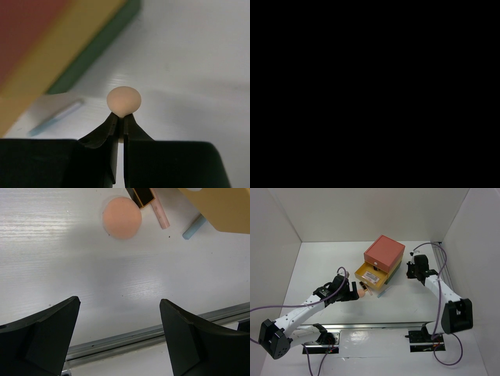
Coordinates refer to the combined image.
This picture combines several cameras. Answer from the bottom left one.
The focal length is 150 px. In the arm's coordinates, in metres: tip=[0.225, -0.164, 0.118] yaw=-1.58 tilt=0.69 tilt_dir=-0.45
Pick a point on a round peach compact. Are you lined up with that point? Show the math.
Round peach compact: pixel (122, 218)
Spot straight below the gripper: (99, 277)
Error right in the image ≈ 0.034 m
Error up in the image ≈ 0.087 m
Image right, in the arm's axes = (cos(yaw), sin(yaw)) = (cos(-1.58), sin(-1.58)) = (-0.009, -1.000)
Image up, in the arm's axes = (-sin(yaw), cos(yaw)) = (1.000, -0.009)
Move = error right · image right + error up · image up = 0.034 · (-0.009, -1.000) + 0.087 · (1.000, -0.009) = (0.087, -0.035) m
Goal = tip + move = (0.225, -0.164) + (0.087, -0.035) = (0.312, -0.199) m
Length of the move = √(0.087² + (-0.035)²) = 0.094 m
Lined up (within 0.02 m)? 0.094 ≥ 0.02, so no
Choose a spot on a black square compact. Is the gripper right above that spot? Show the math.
Black square compact: pixel (142, 195)
Spot straight below the gripper: (99, 277)
Error right in the image ≈ 0.060 m
Error up in the image ≈ 0.117 m
Image right, in the arm's axes = (cos(yaw), sin(yaw)) = (cos(-1.58), sin(-1.58)) = (-0.009, -1.000)
Image up, in the arm's axes = (-sin(yaw), cos(yaw)) = (1.000, -0.009)
Move = error right · image right + error up · image up = 0.060 · (-0.009, -1.000) + 0.117 · (1.000, -0.009) = (0.116, -0.061) m
Goal = tip + move = (0.225, -0.164) + (0.116, -0.061) = (0.341, -0.225) m
Length of the move = √(0.116² + (-0.061)²) = 0.131 m
Lined up (within 0.02 m)? 0.131 ≥ 0.02, so no
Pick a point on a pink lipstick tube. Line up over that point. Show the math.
Pink lipstick tube: pixel (160, 215)
Spot straight below the gripper: (99, 277)
Error right in the image ≈ 0.098 m
Error up in the image ≈ 0.096 m
Image right, in the arm's axes = (cos(yaw), sin(yaw)) = (cos(-1.58), sin(-1.58)) = (-0.009, -1.000)
Image up, in the arm's axes = (-sin(yaw), cos(yaw)) = (1.000, -0.009)
Move = error right · image right + error up · image up = 0.098 · (-0.009, -1.000) + 0.096 · (1.000, -0.009) = (0.095, -0.099) m
Goal = tip + move = (0.225, -0.164) + (0.095, -0.099) = (0.320, -0.263) m
Length of the move = √(0.095² + (-0.099)²) = 0.137 m
Lined up already (within 0.02 m)? 0.137 ≥ 0.02, so no
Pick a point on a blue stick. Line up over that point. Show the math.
Blue stick: pixel (194, 227)
Spot straight below the gripper: (99, 277)
Error right in the image ≈ 0.166 m
Error up in the image ≈ 0.081 m
Image right, in the arm's axes = (cos(yaw), sin(yaw)) = (cos(-1.58), sin(-1.58)) = (-0.009, -1.000)
Image up, in the arm's axes = (-sin(yaw), cos(yaw)) = (1.000, -0.009)
Move = error right · image right + error up · image up = 0.166 · (-0.009, -1.000) + 0.081 · (1.000, -0.009) = (0.080, -0.167) m
Goal = tip + move = (0.225, -0.164) + (0.080, -0.167) = (0.305, -0.331) m
Length of the move = √(0.080² + (-0.167)²) = 0.185 m
Lined up already (within 0.02 m)? 0.185 ≥ 0.02, so no
